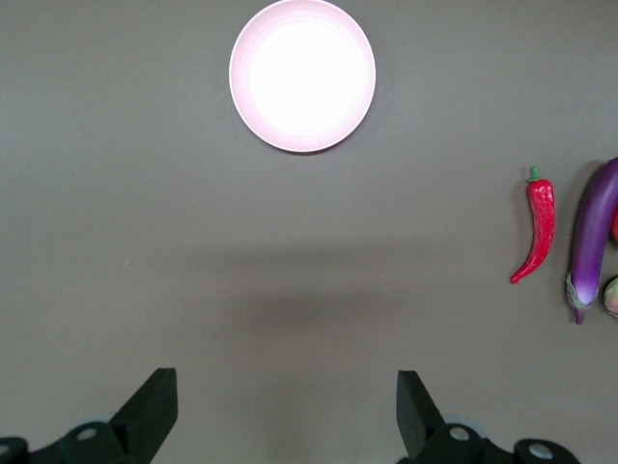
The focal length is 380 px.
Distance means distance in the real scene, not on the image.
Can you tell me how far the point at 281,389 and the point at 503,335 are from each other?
0.362 meters

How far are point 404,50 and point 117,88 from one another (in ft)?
1.335

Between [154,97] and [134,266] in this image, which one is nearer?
[154,97]

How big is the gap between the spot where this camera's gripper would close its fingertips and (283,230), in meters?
0.402

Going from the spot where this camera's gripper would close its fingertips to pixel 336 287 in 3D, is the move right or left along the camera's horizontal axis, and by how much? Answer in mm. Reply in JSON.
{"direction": "right", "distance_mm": 48}

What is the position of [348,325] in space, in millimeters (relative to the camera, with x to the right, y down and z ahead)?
(56, 138, 582)

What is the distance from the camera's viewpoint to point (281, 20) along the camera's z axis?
0.499 metres

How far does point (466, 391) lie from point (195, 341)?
441mm

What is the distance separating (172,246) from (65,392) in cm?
31.1

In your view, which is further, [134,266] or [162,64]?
[134,266]

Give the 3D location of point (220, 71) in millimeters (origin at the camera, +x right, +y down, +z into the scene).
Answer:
(-128, -231, 521)

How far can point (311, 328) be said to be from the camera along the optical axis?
583 millimetres

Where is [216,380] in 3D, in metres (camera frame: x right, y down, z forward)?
(-0.153, 0.232, 0.600)

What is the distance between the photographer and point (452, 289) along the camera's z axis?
0.573 metres

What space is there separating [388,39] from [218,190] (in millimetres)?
320

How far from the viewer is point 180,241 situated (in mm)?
563

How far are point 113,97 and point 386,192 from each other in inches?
16.35

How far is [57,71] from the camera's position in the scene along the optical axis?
0.523m

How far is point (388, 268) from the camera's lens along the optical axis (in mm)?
568

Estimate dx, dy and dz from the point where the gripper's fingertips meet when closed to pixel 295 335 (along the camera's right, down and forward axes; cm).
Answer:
(-1.5, 9.4, 42.1)

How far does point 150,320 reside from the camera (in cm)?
58.5

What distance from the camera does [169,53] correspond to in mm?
518

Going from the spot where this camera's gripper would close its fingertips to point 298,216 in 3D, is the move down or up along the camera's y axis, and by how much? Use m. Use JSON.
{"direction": "up", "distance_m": 0.092}

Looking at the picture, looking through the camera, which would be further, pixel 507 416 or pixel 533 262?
pixel 507 416

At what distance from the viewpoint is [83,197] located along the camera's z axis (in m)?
0.553
